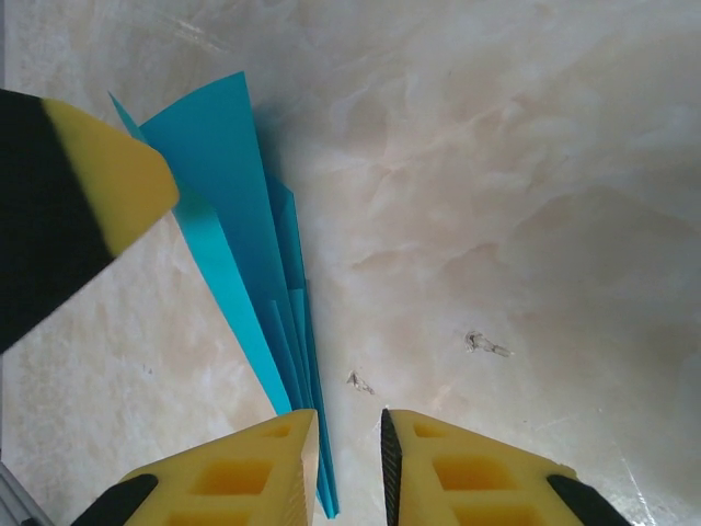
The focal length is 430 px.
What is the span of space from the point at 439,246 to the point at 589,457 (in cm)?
7.3

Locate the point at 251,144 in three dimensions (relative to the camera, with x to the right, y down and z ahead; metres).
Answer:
(-0.041, -0.051, 0.178)

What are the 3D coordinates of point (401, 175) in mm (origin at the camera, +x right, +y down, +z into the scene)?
(18, -33, 154)

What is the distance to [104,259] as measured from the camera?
0.304 ft

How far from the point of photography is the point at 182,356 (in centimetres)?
25.5

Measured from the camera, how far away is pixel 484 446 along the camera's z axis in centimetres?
7.1

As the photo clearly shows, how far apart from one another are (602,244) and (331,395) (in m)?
0.113

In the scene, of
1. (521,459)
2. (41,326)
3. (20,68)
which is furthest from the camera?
(20,68)

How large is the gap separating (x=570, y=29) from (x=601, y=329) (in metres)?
0.082

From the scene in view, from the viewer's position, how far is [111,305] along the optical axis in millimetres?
327

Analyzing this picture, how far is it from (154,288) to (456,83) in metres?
0.226

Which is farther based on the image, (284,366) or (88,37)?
(88,37)

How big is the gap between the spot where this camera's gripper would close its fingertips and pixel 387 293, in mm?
71

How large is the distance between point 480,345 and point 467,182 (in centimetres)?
5.2

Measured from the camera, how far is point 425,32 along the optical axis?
0.485 feet

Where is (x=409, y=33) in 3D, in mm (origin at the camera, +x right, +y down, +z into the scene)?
(21, -83, 152)

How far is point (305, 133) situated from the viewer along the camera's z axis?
187 mm

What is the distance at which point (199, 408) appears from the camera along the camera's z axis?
0.241 meters

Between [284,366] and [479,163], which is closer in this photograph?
[479,163]

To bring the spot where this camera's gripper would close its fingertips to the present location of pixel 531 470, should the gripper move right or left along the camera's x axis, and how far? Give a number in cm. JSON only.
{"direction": "right", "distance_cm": 2.7}

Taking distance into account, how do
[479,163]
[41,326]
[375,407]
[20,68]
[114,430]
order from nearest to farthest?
[479,163] → [375,407] → [114,430] → [41,326] → [20,68]

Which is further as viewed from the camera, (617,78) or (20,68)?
(20,68)

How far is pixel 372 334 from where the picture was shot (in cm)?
16.2

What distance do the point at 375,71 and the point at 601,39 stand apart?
0.077 meters

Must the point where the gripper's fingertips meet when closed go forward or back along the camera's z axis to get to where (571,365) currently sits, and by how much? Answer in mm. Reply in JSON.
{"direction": "forward", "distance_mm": 24}

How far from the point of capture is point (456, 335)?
13.9 centimetres

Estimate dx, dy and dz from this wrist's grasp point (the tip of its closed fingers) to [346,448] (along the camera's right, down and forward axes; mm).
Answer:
(-2, 36, 76)
